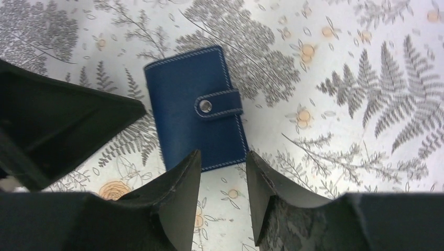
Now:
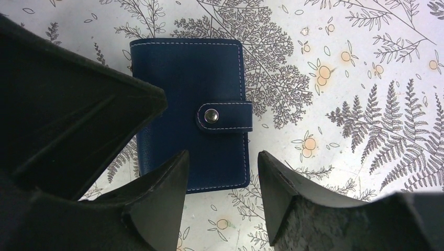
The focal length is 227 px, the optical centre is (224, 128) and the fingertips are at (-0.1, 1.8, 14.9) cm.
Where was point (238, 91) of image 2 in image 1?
[225, 83]
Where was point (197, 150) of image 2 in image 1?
[201, 135]
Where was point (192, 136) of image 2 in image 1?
[194, 124]
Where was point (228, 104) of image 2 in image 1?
[217, 95]
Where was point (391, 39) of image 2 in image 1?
[374, 4]
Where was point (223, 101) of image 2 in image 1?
[214, 93]
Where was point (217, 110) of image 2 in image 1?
[209, 101]
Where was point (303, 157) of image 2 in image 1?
[300, 128]
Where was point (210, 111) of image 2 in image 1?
[204, 102]
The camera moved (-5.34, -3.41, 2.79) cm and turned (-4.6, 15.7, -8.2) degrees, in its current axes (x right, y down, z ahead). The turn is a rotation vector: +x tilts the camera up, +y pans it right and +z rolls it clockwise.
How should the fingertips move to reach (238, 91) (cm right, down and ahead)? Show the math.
Match in image 1: (225, 83)
Lens distortion: small
Corrected for the turn = (225, 83) rotated by (4.6, -15.7, 8.2) degrees = (169, 58)
Disparity in x = 169 - 238 = -69 px
Pixels from centre = 169 - 224 = -55 px
Depth = (focal length · move right - pixels from centre · move ahead) / disparity = (227 · (-5.34) - (-55) · 2.79) / (-69) = (-1212.18 - (-153.45)) / (-69) = -1058.73 / (-69) = 15.3 cm
Right of the camera = (x - centre x) · depth / focal length = (238 - 224) · 15.3 / 227 = 0.9 cm
Down from the camera = (y - centre y) · depth / focal length = (91 - 128) · 15.3 / 227 = -2.5 cm
Offset = (right, down, depth) - fingertips = (0.9, -2.5, 15.3) - (-0.1, 1.8, 14.9) = (1.0, -4.3, 0.4) cm
Between the fingers? no
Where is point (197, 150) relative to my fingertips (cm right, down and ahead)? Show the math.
Match in image 1: (201, 135)
Lens distortion: small
Corrected for the turn = (201, 135) rotated by (4.6, -15.7, 8.2) degrees = (135, 108)
Disparity in x = 135 - 197 = -62 px
Pixels from centre = 135 - 224 = -89 px
Depth = (focal length · move right - pixels from centre · move ahead) / disparity = (227 · (-5.34) - (-89) · 2.79) / (-62) = (-1212.18 - (-248.31)) / (-62) = -963.87 / (-62) = 15.5 cm
Right of the camera = (x - centre x) · depth / focal length = (197 - 224) · 15.5 / 227 = -1.8 cm
Down from the camera = (y - centre y) · depth / focal length = (150 - 128) · 15.5 / 227 = 1.5 cm
Offset = (right, down, depth) - fingertips = (-1.8, 1.5, 15.5) - (-0.1, 1.8, 14.9) = (-1.7, -0.3, 0.6) cm
Between the fingers? maybe
